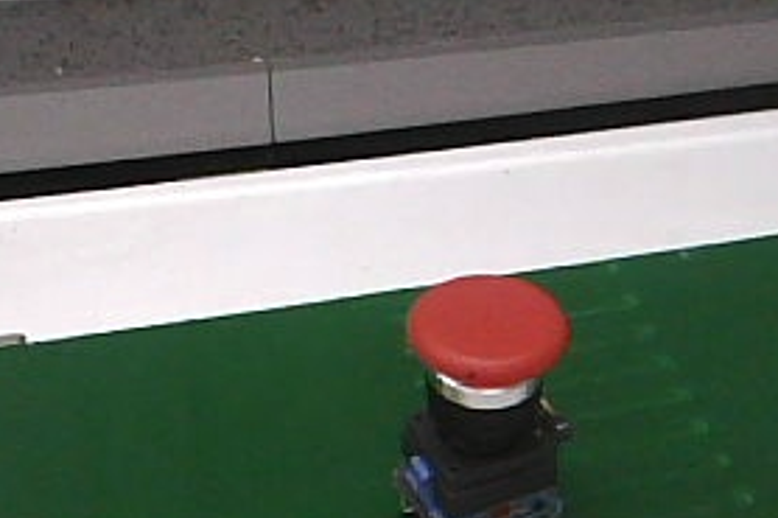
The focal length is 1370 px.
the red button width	39mm
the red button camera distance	333mm
